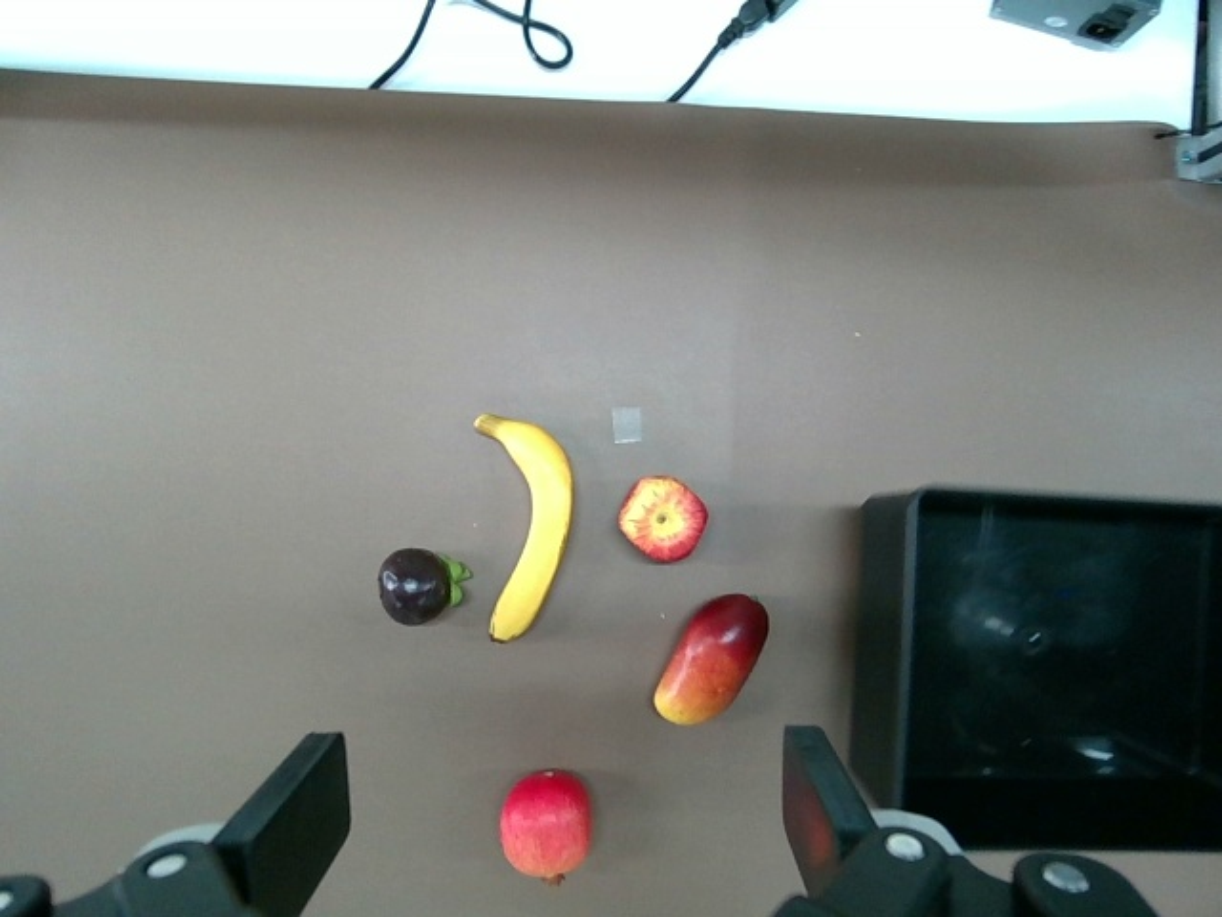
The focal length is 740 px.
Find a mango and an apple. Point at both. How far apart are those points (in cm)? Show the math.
Mango: pixel (713, 661), depth ≈ 59.1 cm
Apple: pixel (663, 518), depth ≈ 58.3 cm
Offset across the image ≈ 12.2 cm
Depth offset = 59.1 − 58.3 = 0.8 cm
Distance = √(offset across the image² + depth offset²) = √(12.2² + 0.8²) = 12.2 cm
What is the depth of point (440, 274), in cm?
64.1
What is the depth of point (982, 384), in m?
0.650
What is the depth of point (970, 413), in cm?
65.0
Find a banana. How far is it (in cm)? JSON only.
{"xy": [533, 526], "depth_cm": 61.2}
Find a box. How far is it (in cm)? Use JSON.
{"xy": [884, 648], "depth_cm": 57.2}
